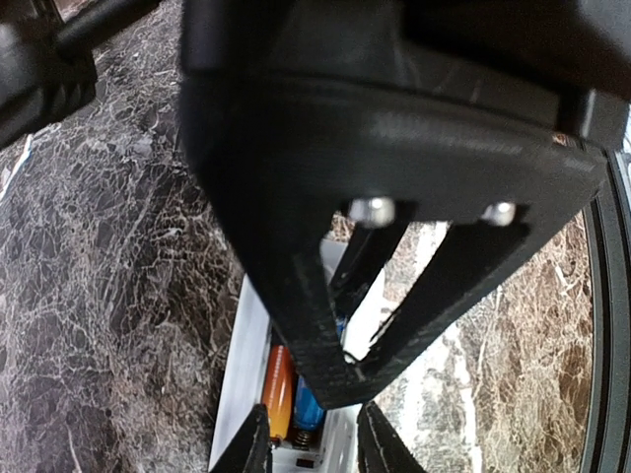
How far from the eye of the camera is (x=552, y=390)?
0.389 feet

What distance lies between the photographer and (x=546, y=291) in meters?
0.135

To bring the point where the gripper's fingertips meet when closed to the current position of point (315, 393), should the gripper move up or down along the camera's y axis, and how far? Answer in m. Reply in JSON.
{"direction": "up", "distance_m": 0.018}

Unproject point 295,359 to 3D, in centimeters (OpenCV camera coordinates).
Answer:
(-0.2, 2.3, 6.2)

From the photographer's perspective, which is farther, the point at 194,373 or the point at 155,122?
the point at 155,122

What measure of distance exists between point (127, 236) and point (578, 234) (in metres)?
0.231

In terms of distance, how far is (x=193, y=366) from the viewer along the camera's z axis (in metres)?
0.117

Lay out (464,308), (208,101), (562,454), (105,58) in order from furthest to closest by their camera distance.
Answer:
(105,58), (562,454), (464,308), (208,101)

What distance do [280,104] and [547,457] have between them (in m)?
0.182

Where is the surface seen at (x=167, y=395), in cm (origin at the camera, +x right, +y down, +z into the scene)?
(-5.4, 6.0, 11.2)

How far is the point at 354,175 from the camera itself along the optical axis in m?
0.032

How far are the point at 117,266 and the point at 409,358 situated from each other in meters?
0.119

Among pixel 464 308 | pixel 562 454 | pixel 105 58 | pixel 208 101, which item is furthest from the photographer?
pixel 105 58

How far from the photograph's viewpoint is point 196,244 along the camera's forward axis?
5.27 inches

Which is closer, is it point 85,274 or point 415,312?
point 415,312

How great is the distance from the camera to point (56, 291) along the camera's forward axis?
12.2cm

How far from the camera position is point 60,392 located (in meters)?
0.107

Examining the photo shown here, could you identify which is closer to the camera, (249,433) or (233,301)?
(249,433)

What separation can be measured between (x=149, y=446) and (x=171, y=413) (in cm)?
1.8

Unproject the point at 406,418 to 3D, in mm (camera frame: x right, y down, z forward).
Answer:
(39, 70, 115)

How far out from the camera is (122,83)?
0.164 m

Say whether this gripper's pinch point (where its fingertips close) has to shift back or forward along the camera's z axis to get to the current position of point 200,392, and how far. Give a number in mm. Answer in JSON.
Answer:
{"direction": "forward", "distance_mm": 22}

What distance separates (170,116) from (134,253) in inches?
2.88

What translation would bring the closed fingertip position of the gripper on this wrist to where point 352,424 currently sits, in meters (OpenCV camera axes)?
(0.012, 0.007, 0.006)

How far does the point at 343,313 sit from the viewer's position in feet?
0.337

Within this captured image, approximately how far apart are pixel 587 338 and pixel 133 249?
0.733 feet

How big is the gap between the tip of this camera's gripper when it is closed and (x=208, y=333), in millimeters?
53
